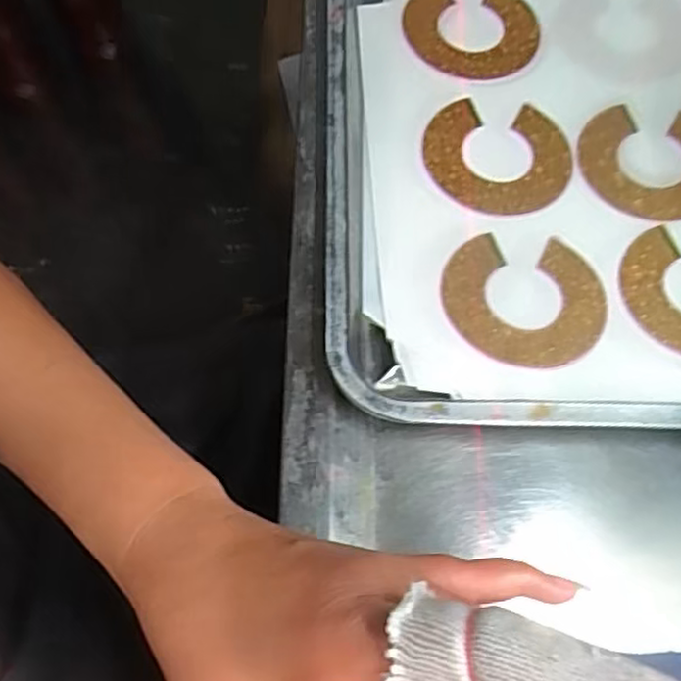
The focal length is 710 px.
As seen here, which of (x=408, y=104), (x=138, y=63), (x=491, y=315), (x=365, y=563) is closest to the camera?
(x=365, y=563)

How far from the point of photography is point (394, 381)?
350mm

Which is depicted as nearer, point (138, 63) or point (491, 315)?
point (491, 315)

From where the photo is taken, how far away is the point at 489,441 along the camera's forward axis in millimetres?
342

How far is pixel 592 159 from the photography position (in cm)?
43.6

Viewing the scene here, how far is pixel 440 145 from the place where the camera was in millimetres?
432

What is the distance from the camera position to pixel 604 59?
0.473 m

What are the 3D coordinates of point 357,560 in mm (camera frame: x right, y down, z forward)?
(5, 68, 211)

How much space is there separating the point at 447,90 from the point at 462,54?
32mm

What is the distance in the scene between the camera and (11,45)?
2.918 feet

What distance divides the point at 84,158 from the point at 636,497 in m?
0.831

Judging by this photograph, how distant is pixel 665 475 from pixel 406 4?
13.24 inches

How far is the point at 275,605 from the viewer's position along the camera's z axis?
0.655 ft

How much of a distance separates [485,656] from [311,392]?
0.625 ft

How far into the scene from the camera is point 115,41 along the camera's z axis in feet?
3.137

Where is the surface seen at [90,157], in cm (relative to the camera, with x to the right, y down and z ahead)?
(-32.2, -22.6, 95.4)

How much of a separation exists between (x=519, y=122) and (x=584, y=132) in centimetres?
3.8

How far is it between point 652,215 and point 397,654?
1.070ft

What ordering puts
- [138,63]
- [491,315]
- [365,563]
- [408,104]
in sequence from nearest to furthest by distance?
[365,563] < [491,315] < [408,104] < [138,63]

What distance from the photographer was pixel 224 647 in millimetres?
201

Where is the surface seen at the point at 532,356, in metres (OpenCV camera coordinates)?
(0.097, 0.011, 0.365)

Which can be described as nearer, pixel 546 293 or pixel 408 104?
pixel 546 293
